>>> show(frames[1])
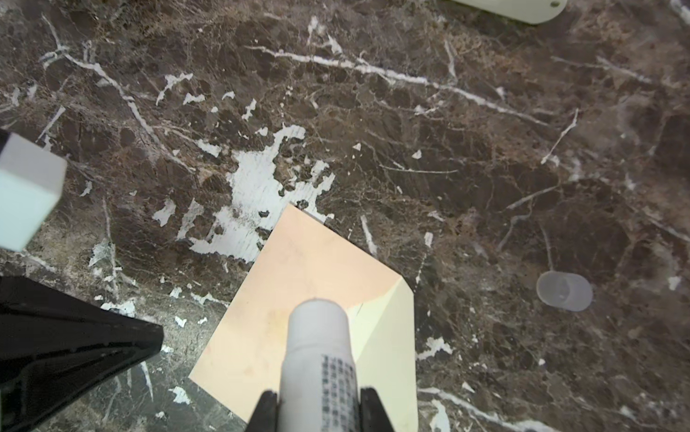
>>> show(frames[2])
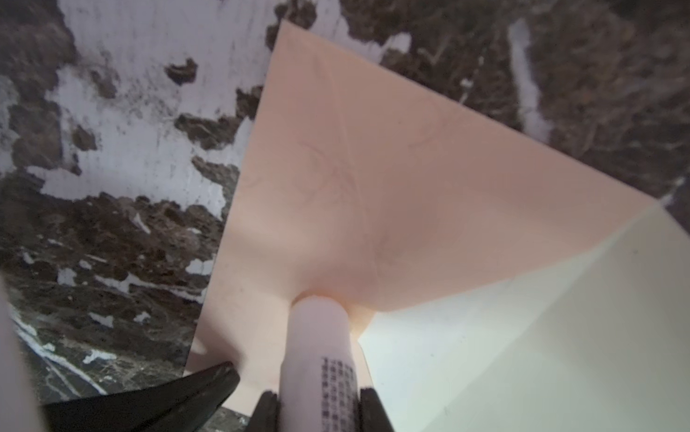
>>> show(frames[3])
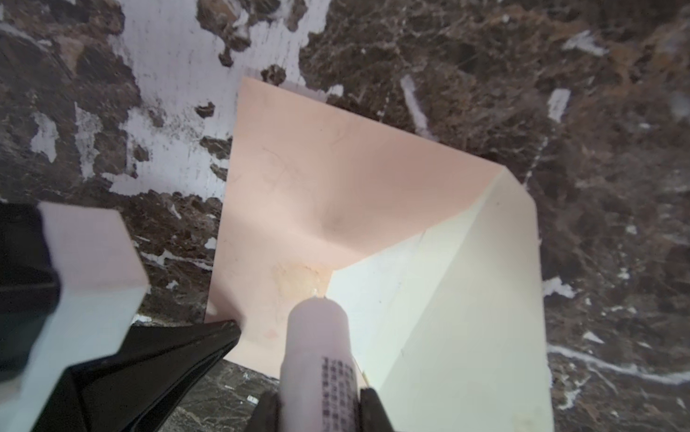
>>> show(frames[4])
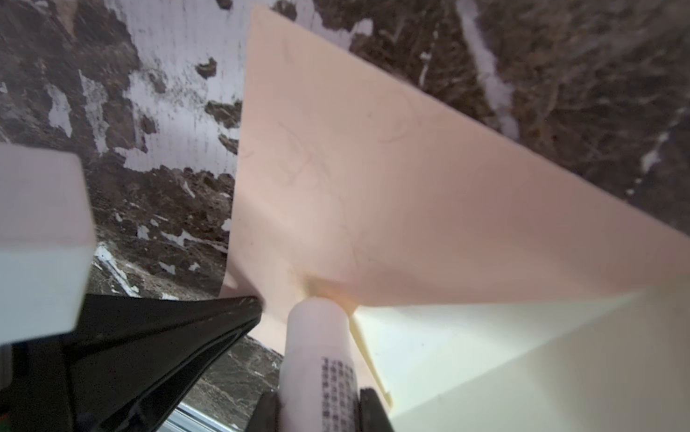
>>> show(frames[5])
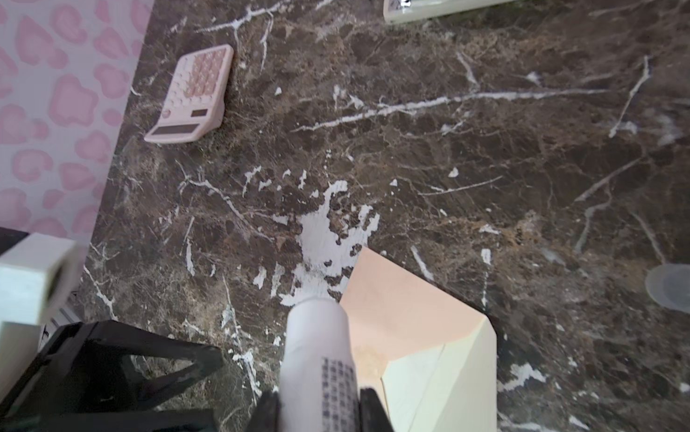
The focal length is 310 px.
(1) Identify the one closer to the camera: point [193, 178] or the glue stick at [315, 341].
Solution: The glue stick at [315, 341], it seems.
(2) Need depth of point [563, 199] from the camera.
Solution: 0.245 meters or so.
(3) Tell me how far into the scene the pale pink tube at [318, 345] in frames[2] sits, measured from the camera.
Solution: It's roughly 0.098 meters from the lens.
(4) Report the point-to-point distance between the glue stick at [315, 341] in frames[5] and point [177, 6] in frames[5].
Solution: It comes to 0.624 meters.
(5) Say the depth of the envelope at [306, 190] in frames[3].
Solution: Maybe 0.145 meters.
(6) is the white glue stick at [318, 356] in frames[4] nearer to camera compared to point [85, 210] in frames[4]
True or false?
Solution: false
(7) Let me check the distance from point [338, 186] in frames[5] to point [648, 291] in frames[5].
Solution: They're about 0.236 meters apart.
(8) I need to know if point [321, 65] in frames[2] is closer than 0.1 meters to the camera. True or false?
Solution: true
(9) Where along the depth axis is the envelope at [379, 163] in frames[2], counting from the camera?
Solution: The depth is 0.093 meters.
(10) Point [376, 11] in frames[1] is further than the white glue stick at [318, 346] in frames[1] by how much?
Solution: Roughly 0.191 meters.
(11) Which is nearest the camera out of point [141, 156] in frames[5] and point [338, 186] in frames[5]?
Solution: Pretty sure it's point [338, 186] in frames[5].
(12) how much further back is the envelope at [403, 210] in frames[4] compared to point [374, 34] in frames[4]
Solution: 0.023 meters farther.
